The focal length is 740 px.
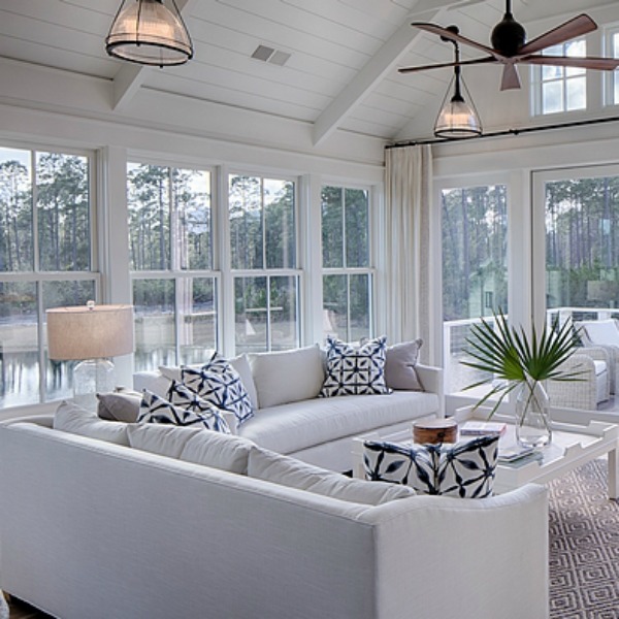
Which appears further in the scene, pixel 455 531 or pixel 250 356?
pixel 250 356

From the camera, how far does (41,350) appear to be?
4371 mm

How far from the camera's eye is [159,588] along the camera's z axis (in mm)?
2309

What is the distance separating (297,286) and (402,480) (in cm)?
400

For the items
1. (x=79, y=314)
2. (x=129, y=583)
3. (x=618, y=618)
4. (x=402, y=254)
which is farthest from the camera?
(x=402, y=254)

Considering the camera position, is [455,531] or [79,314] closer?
[455,531]

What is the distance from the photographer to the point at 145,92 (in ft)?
15.5

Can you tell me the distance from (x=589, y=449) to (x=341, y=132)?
11.5 feet

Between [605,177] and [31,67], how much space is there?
4235 mm

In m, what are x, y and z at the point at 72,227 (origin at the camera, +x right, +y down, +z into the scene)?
(-1.47, -0.51, 4.58)

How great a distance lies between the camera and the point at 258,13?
15.1ft

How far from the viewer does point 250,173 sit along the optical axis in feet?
18.7

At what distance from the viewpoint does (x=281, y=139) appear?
18.8ft

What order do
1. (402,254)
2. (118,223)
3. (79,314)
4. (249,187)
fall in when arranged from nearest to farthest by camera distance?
(79,314) → (118,223) → (249,187) → (402,254)

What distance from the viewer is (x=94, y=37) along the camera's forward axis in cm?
420

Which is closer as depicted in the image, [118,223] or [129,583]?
[129,583]

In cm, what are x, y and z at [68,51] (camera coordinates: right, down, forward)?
(-138, -148, 423)

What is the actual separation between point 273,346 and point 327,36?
7.74 ft

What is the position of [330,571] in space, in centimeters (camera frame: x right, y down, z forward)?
(5, 66, 186)

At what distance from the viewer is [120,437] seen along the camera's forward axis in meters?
2.71

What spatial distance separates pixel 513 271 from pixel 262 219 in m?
2.17

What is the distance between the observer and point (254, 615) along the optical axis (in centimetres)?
203

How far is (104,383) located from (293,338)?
2402mm
